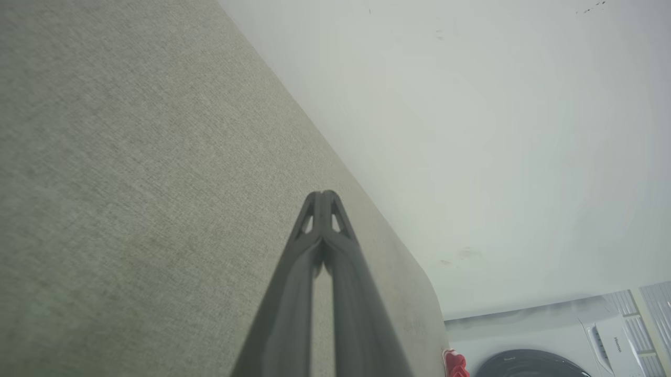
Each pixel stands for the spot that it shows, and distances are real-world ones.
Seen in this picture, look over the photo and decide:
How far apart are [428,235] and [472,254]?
0.194 meters

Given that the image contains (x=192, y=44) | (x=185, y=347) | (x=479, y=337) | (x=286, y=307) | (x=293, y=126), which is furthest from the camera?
(x=479, y=337)

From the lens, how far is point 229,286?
184 mm

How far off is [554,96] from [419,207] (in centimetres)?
42.1

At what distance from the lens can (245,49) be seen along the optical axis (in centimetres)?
35.3

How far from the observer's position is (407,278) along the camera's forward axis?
19.70 inches

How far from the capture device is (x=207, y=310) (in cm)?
16.6

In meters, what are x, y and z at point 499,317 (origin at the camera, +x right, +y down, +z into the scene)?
(0.750, 0.629, 1.135)

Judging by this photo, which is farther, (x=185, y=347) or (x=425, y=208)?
(x=425, y=208)

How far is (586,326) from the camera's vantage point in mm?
933

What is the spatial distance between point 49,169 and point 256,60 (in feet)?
0.964

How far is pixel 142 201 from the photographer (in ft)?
0.514

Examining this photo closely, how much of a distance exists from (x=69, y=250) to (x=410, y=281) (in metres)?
0.513

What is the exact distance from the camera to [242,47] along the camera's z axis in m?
0.348

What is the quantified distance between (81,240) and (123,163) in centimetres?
5.1

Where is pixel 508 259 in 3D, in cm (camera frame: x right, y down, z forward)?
(62.3, 29.0, 90.3)

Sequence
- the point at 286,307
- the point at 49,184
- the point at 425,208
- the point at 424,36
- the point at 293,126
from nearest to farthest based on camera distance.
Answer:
the point at 286,307 → the point at 49,184 → the point at 293,126 → the point at 424,36 → the point at 425,208

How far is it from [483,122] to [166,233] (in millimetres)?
656

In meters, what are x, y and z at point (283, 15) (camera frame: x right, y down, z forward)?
(-0.098, -0.319, 0.503)

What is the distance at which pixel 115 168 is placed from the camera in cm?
15.1

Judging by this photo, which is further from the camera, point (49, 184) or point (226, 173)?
point (226, 173)

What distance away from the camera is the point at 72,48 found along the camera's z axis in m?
0.155

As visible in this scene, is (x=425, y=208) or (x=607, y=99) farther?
(x=425, y=208)
